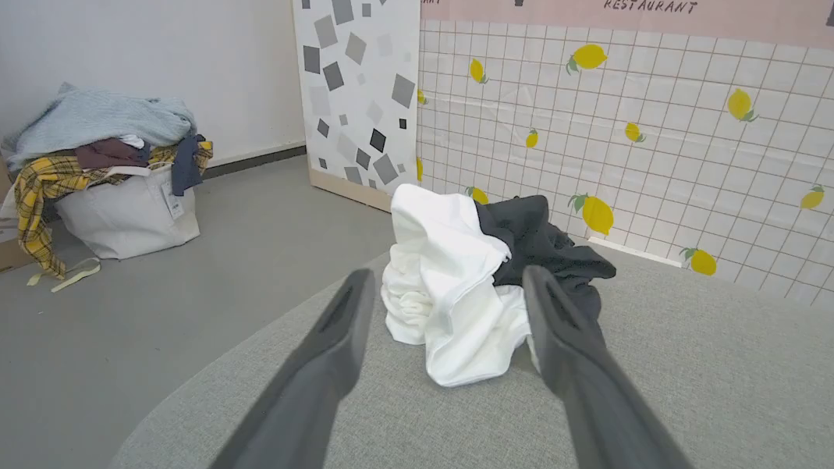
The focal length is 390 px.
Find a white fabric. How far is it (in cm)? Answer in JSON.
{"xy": [457, 314], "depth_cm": 29.9}
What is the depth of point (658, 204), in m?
0.910
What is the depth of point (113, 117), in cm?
100.0
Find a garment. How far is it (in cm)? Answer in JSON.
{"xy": [513, 218], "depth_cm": 36.1}
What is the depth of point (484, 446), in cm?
24.8
